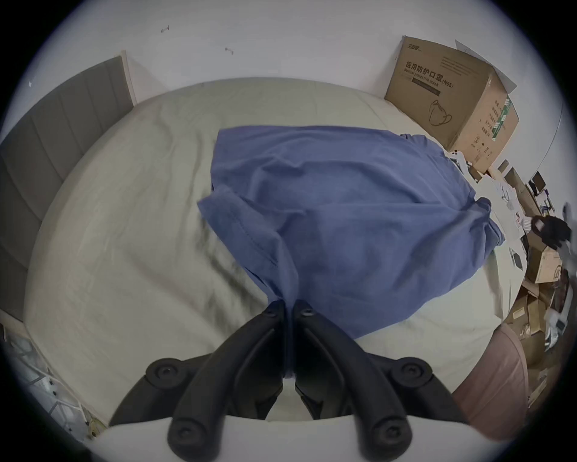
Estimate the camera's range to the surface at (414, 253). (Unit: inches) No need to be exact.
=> 7 inches
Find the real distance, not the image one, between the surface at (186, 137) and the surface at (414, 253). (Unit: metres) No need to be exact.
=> 0.42 metres
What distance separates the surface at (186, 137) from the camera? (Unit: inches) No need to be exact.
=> 10 inches
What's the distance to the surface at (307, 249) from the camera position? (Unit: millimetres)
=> 168 millimetres
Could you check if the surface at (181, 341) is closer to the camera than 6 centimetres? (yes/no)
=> no
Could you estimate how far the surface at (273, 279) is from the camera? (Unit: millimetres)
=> 144 millimetres
